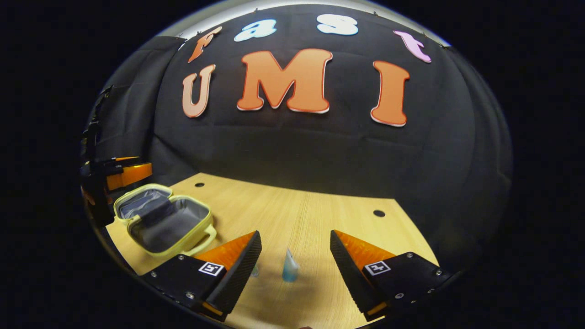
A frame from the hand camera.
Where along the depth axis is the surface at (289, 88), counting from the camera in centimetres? Estimated at 45.3 cm.
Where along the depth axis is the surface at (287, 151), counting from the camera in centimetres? Estimated at 57.1 cm.
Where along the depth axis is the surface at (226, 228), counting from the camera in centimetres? Estimated at 38.4 cm.
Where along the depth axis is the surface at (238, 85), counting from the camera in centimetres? Estimated at 47.6 cm.
